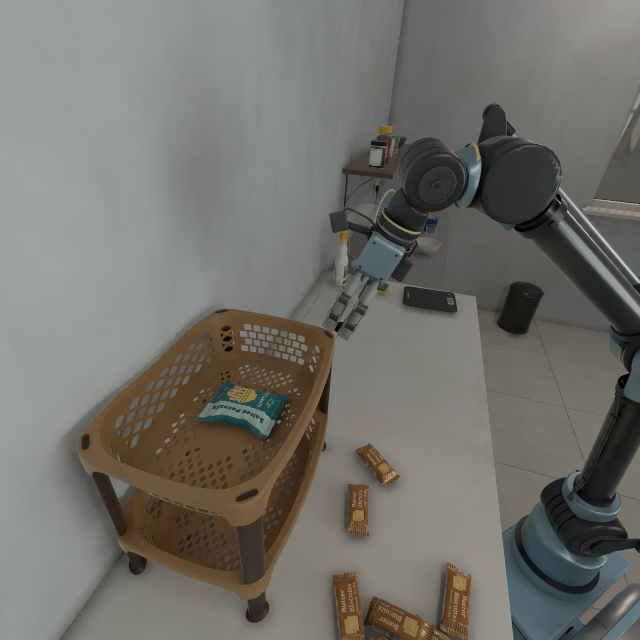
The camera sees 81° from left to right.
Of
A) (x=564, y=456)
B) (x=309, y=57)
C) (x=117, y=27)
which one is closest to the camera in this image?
(x=117, y=27)

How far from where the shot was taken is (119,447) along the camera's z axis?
22.06 inches

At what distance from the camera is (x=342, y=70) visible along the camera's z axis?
1.44 metres

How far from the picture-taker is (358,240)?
2.25 meters

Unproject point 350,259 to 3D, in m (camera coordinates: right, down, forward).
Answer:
(0.164, -0.325, 1.999)

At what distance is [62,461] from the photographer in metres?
0.53

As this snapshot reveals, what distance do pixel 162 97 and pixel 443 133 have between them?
269.5 cm

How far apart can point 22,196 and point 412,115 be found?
2.92 meters

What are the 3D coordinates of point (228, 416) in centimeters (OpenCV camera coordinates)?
(-16.2, 17.1, 65.8)

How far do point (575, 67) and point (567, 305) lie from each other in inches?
68.17

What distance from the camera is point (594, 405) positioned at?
2.40 m

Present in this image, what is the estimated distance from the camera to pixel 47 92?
1.333 feet

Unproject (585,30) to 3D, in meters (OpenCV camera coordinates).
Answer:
(1.624, -1.770, 2.277)

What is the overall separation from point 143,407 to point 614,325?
781 mm

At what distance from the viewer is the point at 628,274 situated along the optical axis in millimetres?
635

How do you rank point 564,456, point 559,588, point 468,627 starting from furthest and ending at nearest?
point 564,456, point 559,588, point 468,627

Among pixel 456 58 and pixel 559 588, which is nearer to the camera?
pixel 559 588

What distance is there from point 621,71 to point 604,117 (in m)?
0.25

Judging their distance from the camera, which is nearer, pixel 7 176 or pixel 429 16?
pixel 7 176

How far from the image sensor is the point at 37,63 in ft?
1.28

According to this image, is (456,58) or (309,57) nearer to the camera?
(309,57)

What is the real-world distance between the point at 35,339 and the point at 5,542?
260 millimetres

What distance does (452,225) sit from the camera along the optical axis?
307.8 centimetres
